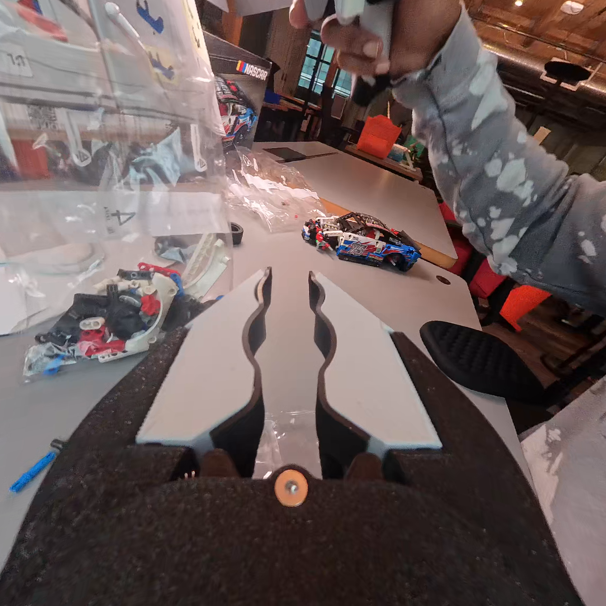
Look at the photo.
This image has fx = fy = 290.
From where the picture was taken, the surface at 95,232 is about 20.6 centimetres away.
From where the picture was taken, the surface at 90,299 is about 21.3 centimetres away.
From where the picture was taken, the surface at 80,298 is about 20.7 centimetres away.
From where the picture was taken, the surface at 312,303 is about 13.1 centimetres away.
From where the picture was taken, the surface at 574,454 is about 27.7 centimetres away.
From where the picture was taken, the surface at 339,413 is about 7.0 centimetres away.
